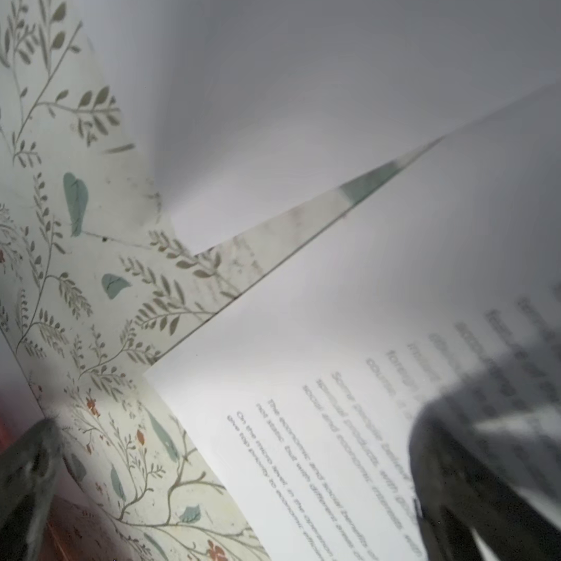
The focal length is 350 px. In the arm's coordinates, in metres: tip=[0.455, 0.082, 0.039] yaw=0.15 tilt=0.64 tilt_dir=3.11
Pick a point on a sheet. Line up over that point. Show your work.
Sheet: pixel (528, 296)
Going straight down, the gripper lands at: (286, 375)
Error right in the picture ≈ 0.053 m
Error up in the picture ≈ 0.046 m
Picture right, in the arm's axes = (cos(yaw), sin(yaw)) = (cos(0.15), sin(0.15)) = (0.989, 0.149)
Picture up, in the arm's axes = (-sin(yaw), cos(yaw)) = (-0.149, 0.989)
Move = error right · picture right + error up · picture up = 0.053 · (0.989, 0.149) + 0.046 · (-0.149, 0.989) = (0.046, 0.053) m
Target = tip + move = (0.455, 0.082) + (0.046, 0.053) = (0.501, 0.135) m
Length of the move = √(0.046² + 0.053²) = 0.070 m
Already lined up (within 0.02 m)? 0.070 ≥ 0.02, so no
